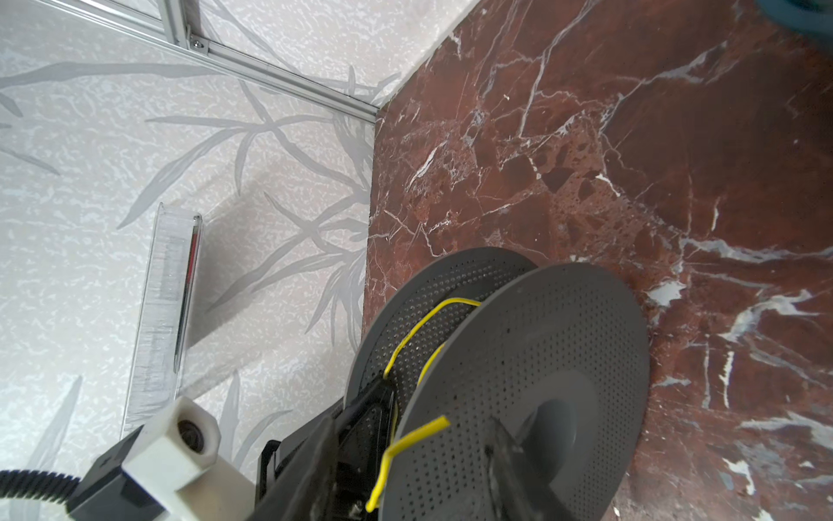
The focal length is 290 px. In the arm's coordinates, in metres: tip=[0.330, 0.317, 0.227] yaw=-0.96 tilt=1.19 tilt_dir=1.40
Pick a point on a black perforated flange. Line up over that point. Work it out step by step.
Black perforated flange: at (553, 339)
Going straight down, the gripper lands at: (402, 430)
Gap right in the picture ≈ -0.005 m (measured in the arm's xy plane; from this camera angle, the point appears right of the landing spot)
Gap up in the picture ≈ 0.027 m
Picture right, in the arm's axes = (cos(yaw), sin(yaw)) = (cos(-0.96), sin(-0.96)) = (0.574, -0.819)
Picture up, in the arm's axes = (-sin(yaw), cos(yaw)) = (0.819, 0.574)
Move = gap right × picture right + gap up × picture up = -0.005 × (0.574, -0.819) + 0.027 × (0.819, 0.574) = (0.019, 0.020) m
Target = tip + move = (0.330, 0.317) + (0.019, 0.020) = (0.349, 0.337) m
Length of the move = √(0.019² + 0.020²) = 0.028 m
Lined up before moving (within 0.02 m)? 0.028 ≥ 0.02, so no
